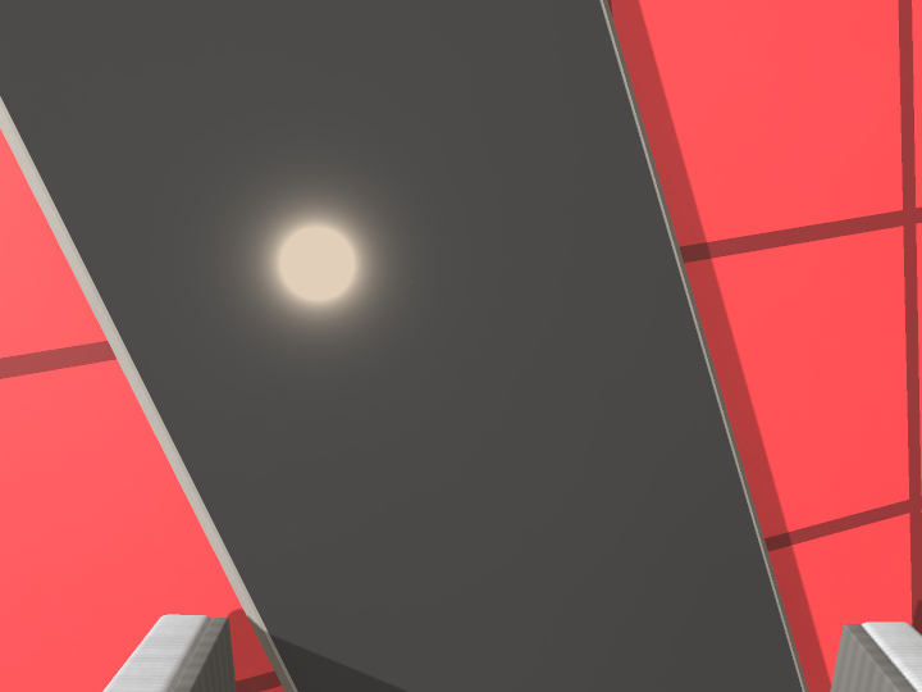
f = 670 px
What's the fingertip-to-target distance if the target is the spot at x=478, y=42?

About 0.085 m.

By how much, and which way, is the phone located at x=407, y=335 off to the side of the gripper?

0.017 m to the left, more or less.

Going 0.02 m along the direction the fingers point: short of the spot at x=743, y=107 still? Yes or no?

Yes

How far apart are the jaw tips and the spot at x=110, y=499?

The spot at x=110, y=499 is 0.062 m away.

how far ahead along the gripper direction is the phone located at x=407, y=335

Estimated 0.010 m.

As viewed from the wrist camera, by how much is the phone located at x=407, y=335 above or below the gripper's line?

0.046 m up in the tool frame.

